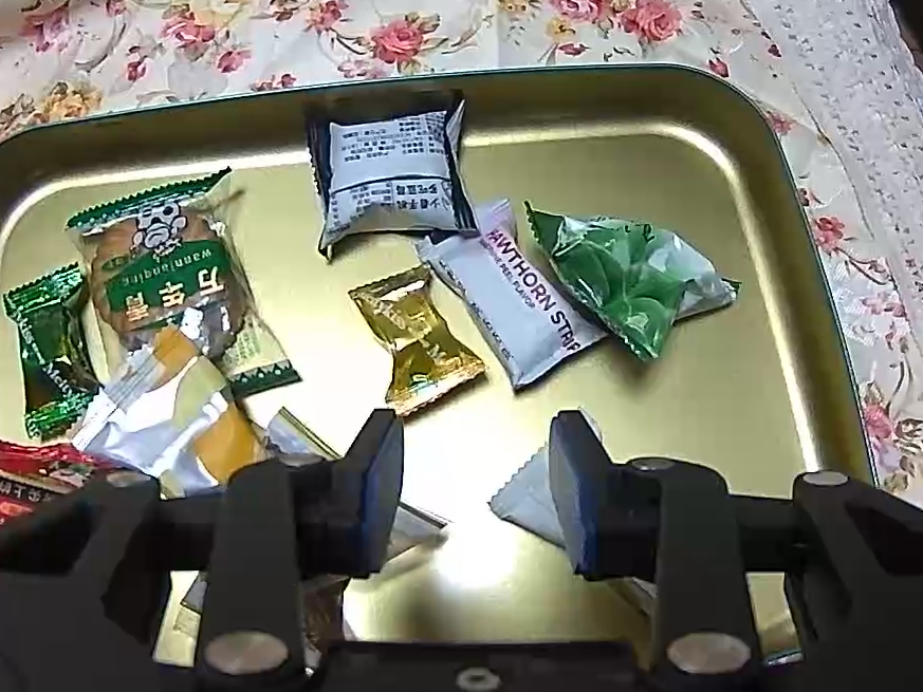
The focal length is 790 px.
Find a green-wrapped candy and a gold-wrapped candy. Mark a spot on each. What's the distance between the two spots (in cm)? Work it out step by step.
Green-wrapped candy: pixel (635, 274), depth ≈ 24.9 cm
Gold-wrapped candy: pixel (430, 365), depth ≈ 24.8 cm
Difference across the image ≈ 7.1 cm
Depth difference = 24.9 - 24.8 = 0.1 cm
Straight-line distance = sqrt(difference across the image^2 + depth difference^2) = sqrt(7.1^2 + 0.1^2) = 7.1 cm
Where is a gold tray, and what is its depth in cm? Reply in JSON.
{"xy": [748, 393], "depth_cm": 25.6}
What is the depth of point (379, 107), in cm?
27.7
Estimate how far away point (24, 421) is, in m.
0.234
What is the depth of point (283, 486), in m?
0.087
